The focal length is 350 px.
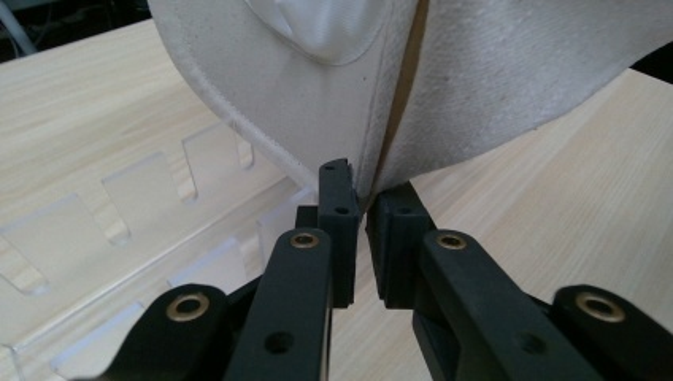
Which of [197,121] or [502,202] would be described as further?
[197,121]

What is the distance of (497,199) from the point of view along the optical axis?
24.0cm

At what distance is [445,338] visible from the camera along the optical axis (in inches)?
2.92

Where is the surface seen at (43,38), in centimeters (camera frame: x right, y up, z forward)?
(-130.0, 67.4, 151.8)

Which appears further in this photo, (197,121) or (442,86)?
(197,121)

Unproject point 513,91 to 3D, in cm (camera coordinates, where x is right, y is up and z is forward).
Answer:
(4.6, 2.6, 8.9)

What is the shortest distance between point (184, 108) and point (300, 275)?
27.4 centimetres

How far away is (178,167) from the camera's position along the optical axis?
194 mm

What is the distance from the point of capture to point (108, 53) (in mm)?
348

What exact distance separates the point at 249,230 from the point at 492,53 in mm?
173

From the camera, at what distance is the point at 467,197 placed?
0.240 m

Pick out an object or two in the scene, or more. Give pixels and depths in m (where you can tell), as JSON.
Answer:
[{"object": "table", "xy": [572, 221], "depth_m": 0.230}, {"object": "clear sheet", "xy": [135, 215]}]

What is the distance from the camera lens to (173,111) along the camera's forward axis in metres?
0.291

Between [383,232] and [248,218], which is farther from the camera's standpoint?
[248,218]

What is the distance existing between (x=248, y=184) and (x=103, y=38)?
279 millimetres

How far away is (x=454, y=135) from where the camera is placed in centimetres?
9.3

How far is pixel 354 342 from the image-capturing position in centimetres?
17.7

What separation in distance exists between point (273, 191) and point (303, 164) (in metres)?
0.072
